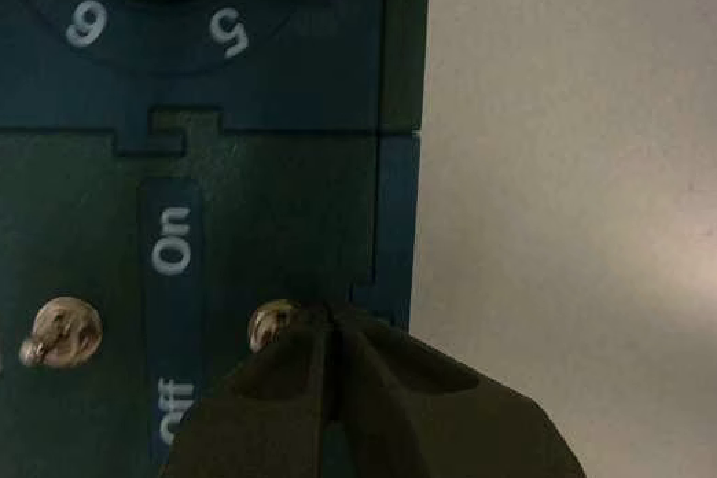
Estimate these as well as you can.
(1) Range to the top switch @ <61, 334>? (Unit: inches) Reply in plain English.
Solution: From the lens, the top switch @ <61, 334> is about 5.7 inches away.
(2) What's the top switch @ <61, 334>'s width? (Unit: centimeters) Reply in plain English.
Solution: Side to side, the width of the top switch @ <61, 334> is about 1.7 centimeters.
